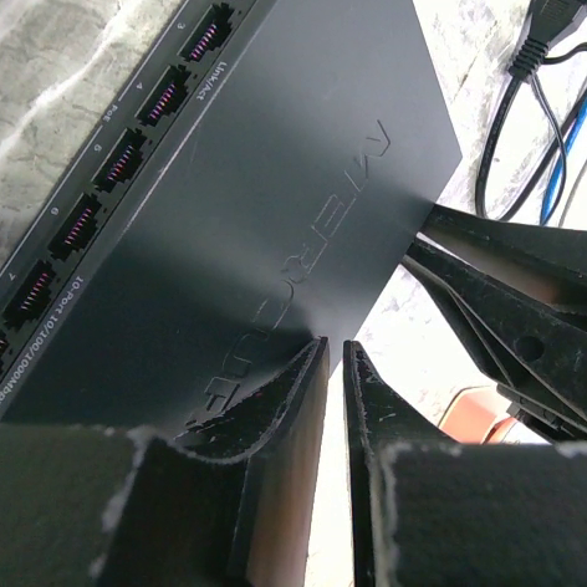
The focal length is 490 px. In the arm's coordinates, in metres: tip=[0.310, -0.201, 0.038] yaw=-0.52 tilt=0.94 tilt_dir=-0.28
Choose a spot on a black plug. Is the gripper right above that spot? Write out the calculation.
Black plug: pixel (556, 11)
Spot straight below the gripper: (329, 349)
Offset right in the picture ≈ 0.169 m
Offset up in the picture ≈ 0.070 m
Picture right, in the arm's axes = (cos(yaw), sin(yaw)) = (cos(-0.52), sin(-0.52)) = (0.868, -0.497)
Picture up, in the arm's axes = (-sin(yaw), cos(yaw)) = (0.497, 0.868)
Move = offset right × picture right + offset up × picture up = 0.169 × (0.868, -0.497) + 0.070 × (0.497, 0.868) = (0.181, -0.023) m
Target = tip + move = (0.310, -0.201) + (0.181, -0.023) = (0.491, -0.224) m
Length of the move = √(0.181² + (-0.023)²) = 0.182 m
Lined up (within 0.02 m)? 0.182 ≥ 0.02, so no
